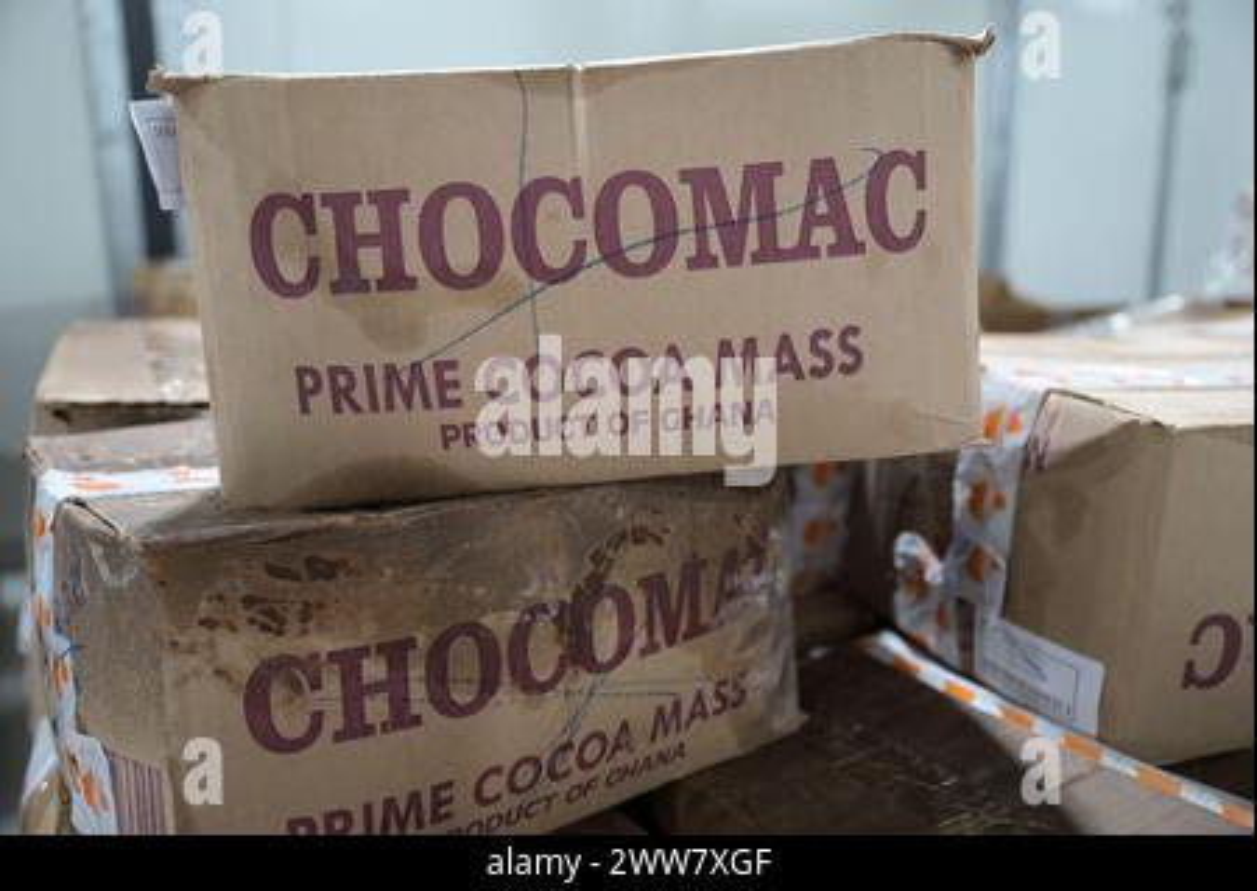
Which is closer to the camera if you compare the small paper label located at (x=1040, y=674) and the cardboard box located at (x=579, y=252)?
the cardboard box
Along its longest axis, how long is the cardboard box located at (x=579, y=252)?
37.7 cm
